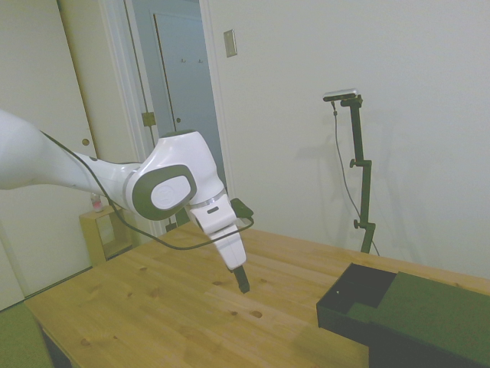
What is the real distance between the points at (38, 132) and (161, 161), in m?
0.17
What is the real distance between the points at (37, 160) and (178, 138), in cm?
20.6
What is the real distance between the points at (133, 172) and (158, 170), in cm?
5.2
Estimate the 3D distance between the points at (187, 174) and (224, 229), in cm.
11.8
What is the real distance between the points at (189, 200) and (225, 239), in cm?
9.3
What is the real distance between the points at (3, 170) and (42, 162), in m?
0.06
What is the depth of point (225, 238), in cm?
53.0
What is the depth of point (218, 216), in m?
0.53
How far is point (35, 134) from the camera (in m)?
0.40
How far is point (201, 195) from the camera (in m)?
0.55
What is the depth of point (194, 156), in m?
0.53
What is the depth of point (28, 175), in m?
0.40
